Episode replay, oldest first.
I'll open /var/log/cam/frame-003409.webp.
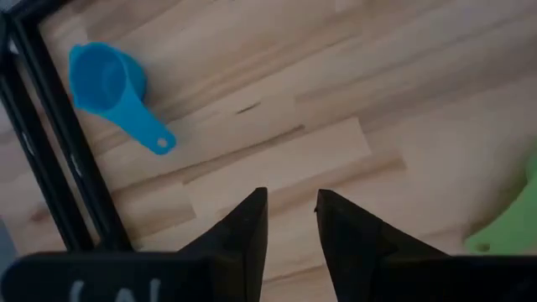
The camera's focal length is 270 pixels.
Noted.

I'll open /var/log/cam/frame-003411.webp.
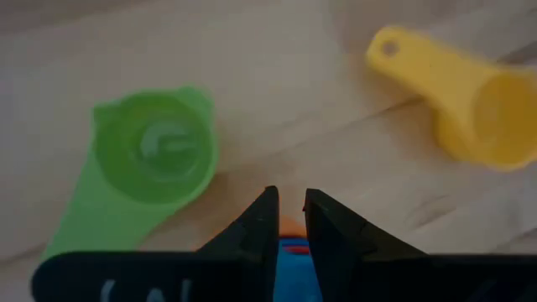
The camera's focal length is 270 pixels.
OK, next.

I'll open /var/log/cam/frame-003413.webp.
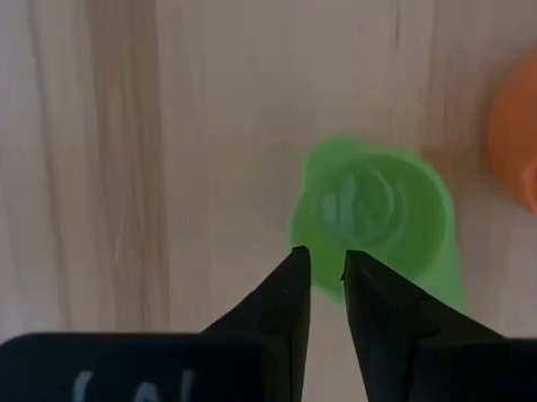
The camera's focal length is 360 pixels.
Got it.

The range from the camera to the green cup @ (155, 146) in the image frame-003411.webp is fourteen centimetres.
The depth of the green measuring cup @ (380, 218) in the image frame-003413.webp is fifteen centimetres.
